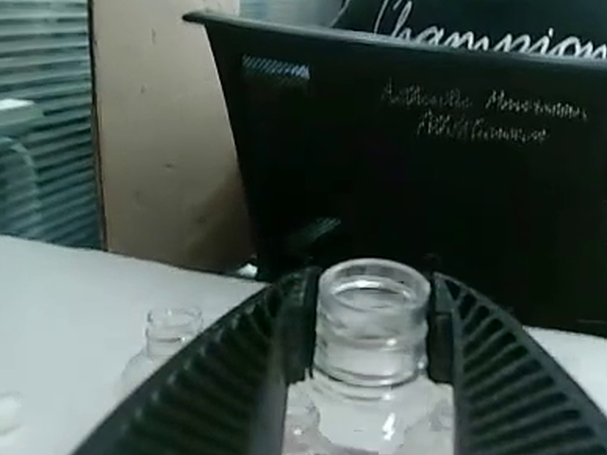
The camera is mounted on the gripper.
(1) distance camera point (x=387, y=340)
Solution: I'd estimate 132 mm.
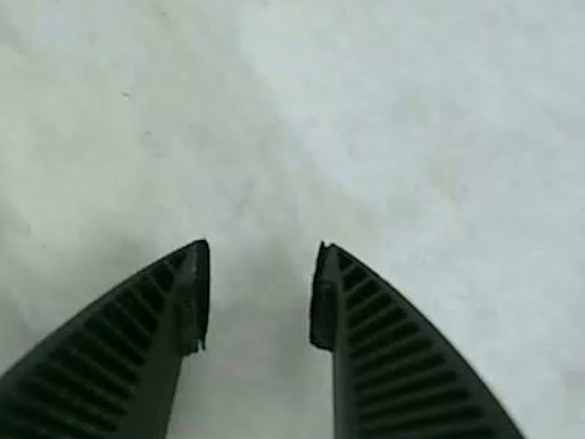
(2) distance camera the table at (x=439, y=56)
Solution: I'd estimate 150 mm.
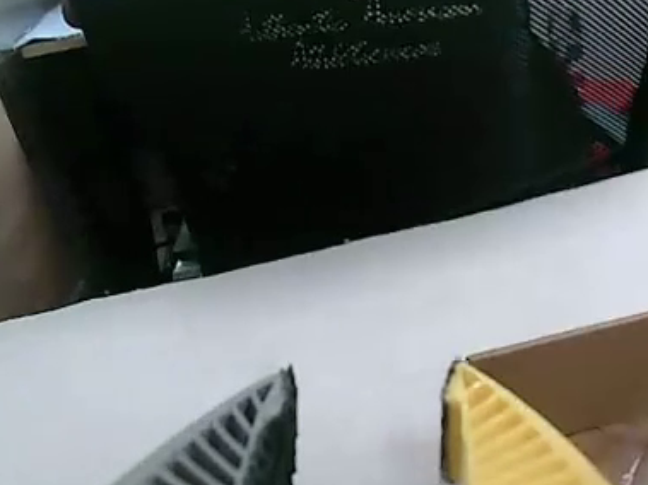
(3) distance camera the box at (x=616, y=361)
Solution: I'd estimate 313 mm.
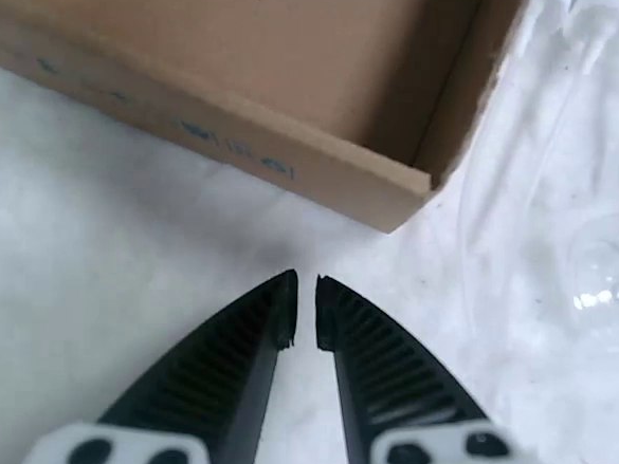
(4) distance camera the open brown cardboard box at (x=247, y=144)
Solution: I'd estimate 133 mm.
